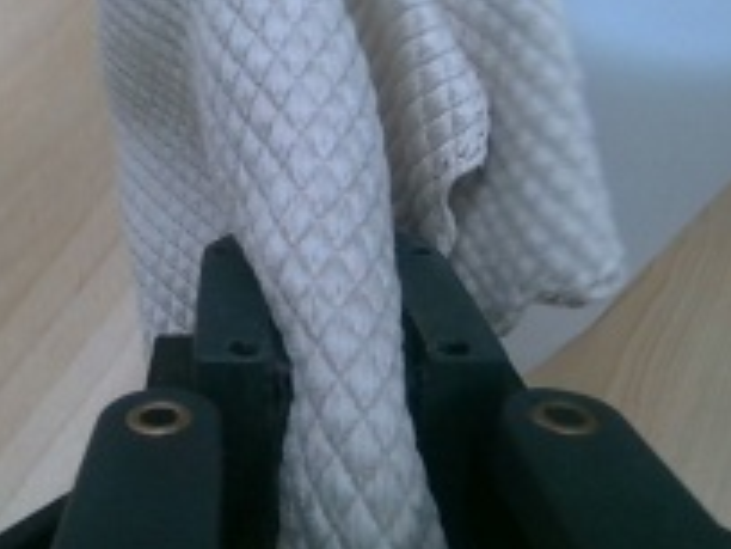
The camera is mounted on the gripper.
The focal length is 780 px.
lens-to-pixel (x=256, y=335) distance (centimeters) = 8.2
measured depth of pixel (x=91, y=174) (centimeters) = 21.5
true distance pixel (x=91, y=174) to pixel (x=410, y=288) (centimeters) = 15.1
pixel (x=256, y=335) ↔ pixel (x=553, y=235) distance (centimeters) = 4.0
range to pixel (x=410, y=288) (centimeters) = 9.3
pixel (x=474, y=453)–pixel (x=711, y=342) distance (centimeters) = 16.1
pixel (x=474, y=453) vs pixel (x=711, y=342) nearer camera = pixel (x=474, y=453)
